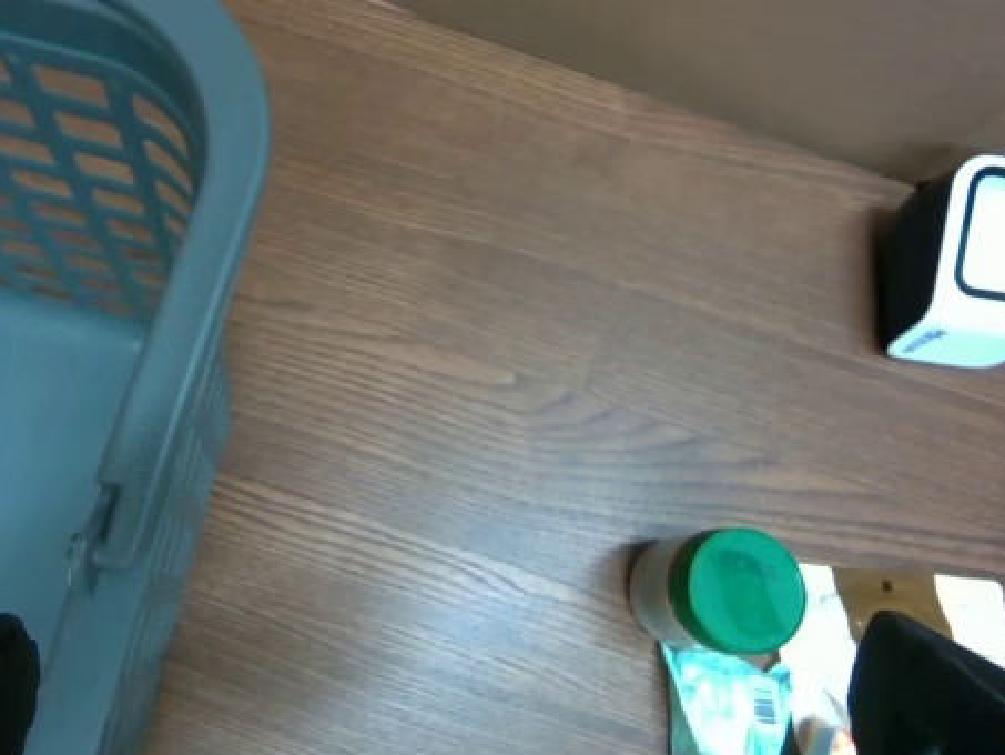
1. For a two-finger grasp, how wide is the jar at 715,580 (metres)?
0.060
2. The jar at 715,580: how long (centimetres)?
9.8
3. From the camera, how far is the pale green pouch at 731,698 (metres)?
0.420
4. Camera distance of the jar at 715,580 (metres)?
0.376
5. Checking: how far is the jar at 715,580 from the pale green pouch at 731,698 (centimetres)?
9.5
